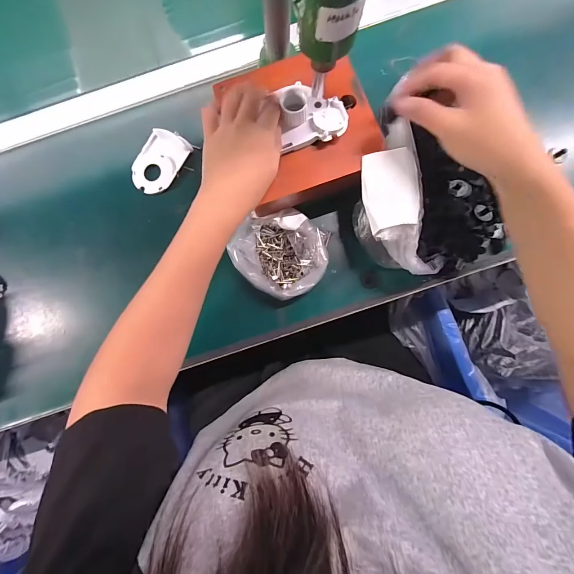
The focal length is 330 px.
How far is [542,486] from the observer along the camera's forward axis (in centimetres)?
22.4

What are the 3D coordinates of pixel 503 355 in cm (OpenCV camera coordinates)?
(37.4, 11.3, 62.3)

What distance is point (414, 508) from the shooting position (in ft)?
0.78

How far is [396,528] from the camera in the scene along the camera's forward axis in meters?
0.22

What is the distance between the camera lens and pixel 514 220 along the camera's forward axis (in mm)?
289

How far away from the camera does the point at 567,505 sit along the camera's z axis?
0.21 meters

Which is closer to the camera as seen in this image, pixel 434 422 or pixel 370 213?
pixel 434 422

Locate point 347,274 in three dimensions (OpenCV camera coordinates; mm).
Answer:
(69, -19, 393)

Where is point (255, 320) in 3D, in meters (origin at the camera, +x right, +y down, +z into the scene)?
(-0.039, 0.035, 0.390)

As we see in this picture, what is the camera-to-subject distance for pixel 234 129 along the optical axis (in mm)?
281

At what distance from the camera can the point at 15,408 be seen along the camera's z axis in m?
0.38

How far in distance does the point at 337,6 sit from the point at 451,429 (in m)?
0.30

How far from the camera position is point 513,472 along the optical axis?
234mm

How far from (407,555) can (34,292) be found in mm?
447

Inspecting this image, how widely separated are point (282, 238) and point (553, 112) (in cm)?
38.2

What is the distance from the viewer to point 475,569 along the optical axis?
7.80 inches

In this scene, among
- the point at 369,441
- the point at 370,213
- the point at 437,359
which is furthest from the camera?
the point at 437,359

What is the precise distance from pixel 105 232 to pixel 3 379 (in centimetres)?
21.2

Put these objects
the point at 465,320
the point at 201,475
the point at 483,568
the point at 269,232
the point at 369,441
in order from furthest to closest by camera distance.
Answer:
the point at 465,320 → the point at 269,232 → the point at 369,441 → the point at 201,475 → the point at 483,568

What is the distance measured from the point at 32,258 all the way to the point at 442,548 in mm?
486

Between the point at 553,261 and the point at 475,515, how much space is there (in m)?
0.20

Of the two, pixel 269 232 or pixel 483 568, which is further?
pixel 269 232
